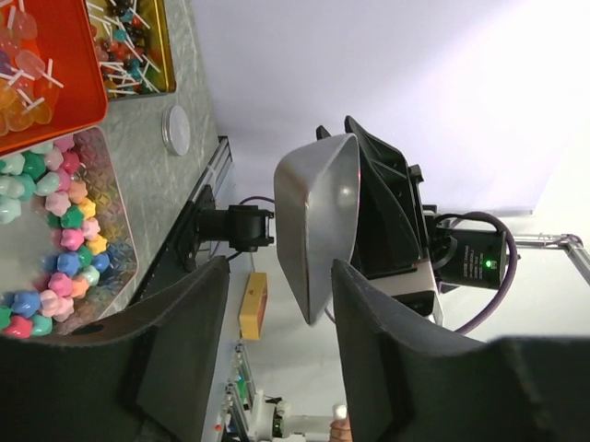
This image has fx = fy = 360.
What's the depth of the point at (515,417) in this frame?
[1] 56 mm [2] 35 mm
2

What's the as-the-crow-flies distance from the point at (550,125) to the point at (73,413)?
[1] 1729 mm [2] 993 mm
2

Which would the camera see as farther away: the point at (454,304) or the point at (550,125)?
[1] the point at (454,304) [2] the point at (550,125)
1

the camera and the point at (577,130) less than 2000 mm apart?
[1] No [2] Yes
2

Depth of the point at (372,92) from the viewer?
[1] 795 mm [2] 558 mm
1

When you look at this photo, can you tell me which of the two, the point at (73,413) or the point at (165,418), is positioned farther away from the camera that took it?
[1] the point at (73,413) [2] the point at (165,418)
2

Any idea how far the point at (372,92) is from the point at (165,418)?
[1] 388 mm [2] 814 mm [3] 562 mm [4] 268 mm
2

